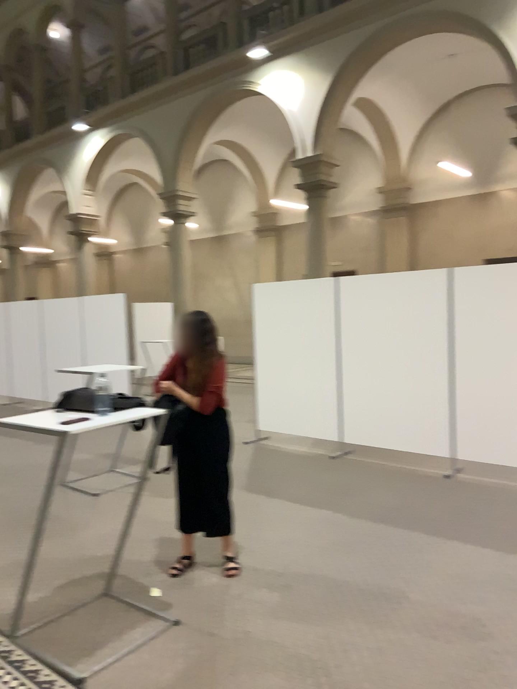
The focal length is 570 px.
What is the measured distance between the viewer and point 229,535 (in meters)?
3.54

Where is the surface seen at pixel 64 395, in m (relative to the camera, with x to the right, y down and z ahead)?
(-1.01, 0.31, 3.02)

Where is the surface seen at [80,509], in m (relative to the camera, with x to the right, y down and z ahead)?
(-1.41, 1.37, 4.59)

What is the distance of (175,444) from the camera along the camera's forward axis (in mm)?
3373

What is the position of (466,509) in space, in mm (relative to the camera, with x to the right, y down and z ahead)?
(1589, 1310, 4383)

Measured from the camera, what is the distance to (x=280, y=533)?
13.1 ft

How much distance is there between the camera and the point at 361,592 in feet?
10.4

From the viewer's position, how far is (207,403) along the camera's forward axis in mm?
3312

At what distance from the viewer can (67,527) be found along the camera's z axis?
4.20 metres

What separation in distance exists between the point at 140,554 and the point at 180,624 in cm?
93

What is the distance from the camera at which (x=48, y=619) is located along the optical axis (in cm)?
296

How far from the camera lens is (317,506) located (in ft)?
14.8

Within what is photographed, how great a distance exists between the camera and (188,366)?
340 centimetres

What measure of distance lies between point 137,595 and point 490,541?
2.29m

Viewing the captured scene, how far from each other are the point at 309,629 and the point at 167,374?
1.60 metres

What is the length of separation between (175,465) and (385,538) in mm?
1529

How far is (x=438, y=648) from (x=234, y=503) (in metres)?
2.24
